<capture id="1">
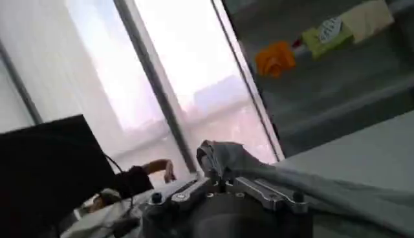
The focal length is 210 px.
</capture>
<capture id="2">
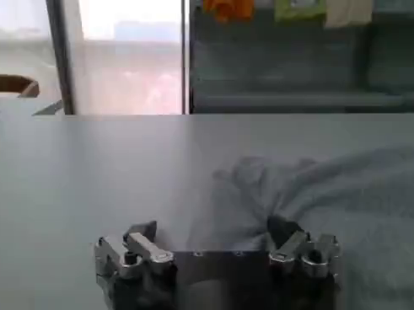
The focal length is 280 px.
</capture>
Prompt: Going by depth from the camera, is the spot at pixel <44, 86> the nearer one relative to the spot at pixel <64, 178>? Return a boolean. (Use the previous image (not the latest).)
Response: False

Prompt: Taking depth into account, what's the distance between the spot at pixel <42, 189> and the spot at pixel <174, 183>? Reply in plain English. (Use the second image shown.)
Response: approx 0.14 m

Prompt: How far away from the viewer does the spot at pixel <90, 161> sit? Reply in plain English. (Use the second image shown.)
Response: It's roughly 0.36 m from the lens.

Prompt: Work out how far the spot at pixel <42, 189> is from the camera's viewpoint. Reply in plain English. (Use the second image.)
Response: About 0.29 m from the camera.

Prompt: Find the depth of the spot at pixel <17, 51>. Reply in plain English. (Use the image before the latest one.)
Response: It's about 1.96 m away.

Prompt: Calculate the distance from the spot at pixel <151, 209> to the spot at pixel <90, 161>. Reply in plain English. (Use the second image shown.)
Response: 0.15 m or so.

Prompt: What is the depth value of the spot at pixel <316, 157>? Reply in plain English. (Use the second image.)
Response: The spot at pixel <316, 157> sits about 0.39 m away.

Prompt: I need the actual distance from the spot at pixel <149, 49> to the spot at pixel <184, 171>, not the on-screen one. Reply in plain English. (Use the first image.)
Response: My estimate is 1.09 m.

